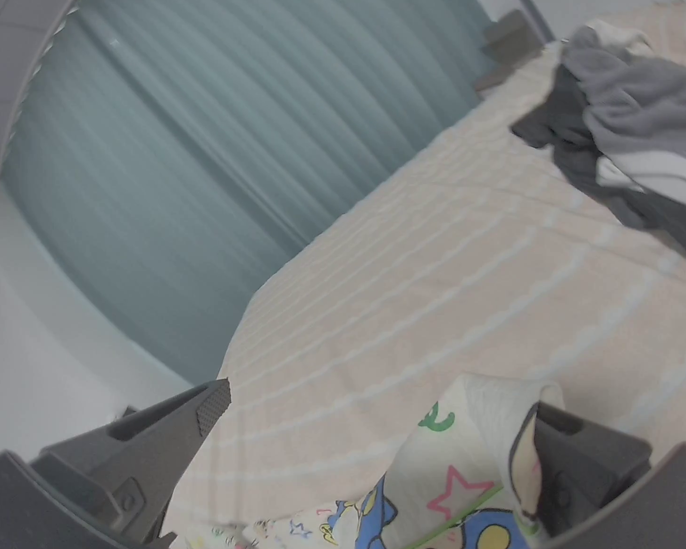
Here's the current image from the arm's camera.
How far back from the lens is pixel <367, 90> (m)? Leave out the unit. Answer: 1.003
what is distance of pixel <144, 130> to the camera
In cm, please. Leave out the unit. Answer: 96.3
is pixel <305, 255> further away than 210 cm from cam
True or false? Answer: false
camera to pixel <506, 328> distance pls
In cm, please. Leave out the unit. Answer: 21.9
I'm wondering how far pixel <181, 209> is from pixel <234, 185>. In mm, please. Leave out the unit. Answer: 368
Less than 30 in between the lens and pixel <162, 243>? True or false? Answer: false
